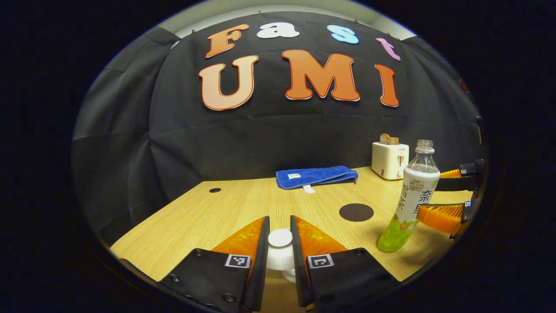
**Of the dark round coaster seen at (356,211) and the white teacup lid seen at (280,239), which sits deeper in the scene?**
dark round coaster

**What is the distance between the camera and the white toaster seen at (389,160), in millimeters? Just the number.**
422

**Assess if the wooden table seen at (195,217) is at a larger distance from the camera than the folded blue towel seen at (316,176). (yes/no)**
no

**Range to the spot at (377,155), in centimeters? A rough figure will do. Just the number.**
51

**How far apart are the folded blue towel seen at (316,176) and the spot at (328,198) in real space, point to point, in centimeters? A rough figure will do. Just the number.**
15

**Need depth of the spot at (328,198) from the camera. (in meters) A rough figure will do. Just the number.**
0.43

